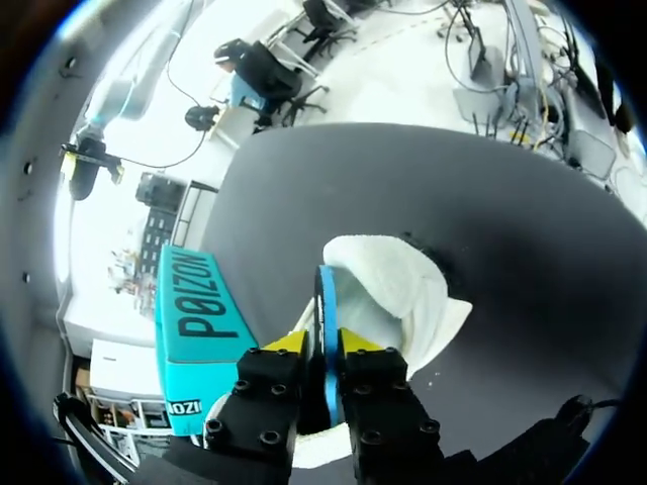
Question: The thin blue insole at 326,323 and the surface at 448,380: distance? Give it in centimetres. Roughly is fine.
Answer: around 13 cm

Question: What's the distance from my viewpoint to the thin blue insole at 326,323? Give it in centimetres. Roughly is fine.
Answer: around 11 cm

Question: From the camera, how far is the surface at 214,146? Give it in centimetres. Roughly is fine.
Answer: around 233 cm

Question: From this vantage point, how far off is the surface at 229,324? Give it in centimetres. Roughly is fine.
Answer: around 33 cm

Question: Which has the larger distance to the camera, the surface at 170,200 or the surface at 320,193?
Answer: the surface at 170,200

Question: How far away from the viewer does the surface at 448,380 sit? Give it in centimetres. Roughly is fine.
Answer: around 13 cm

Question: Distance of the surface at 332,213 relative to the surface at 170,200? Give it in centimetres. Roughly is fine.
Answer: around 250 cm

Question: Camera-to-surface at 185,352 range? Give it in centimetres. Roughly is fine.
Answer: around 22 cm

